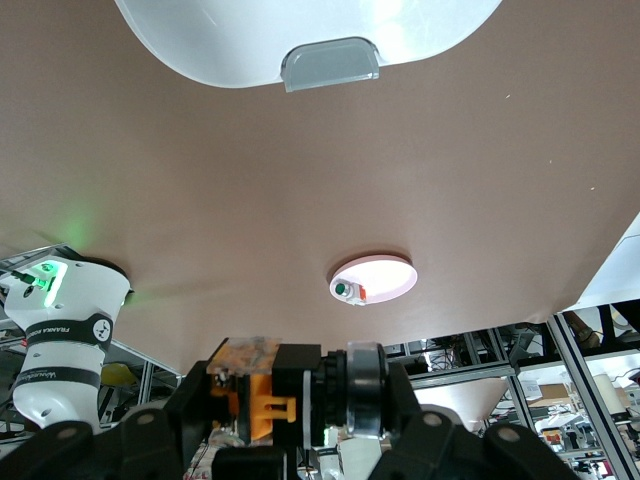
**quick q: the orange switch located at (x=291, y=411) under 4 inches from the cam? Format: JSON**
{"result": false}

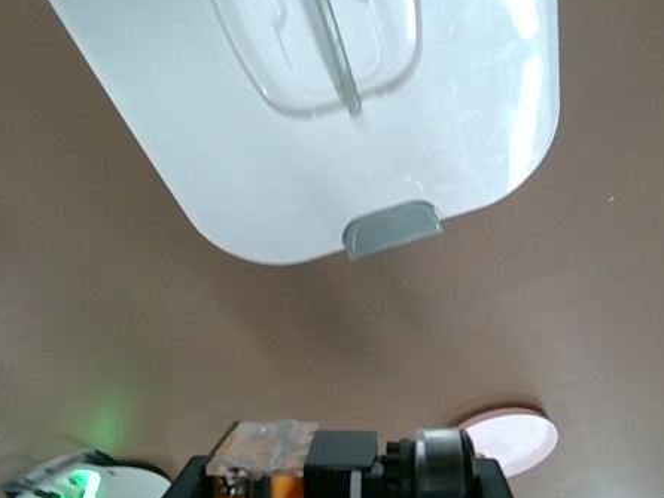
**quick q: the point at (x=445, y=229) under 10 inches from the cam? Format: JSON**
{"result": false}

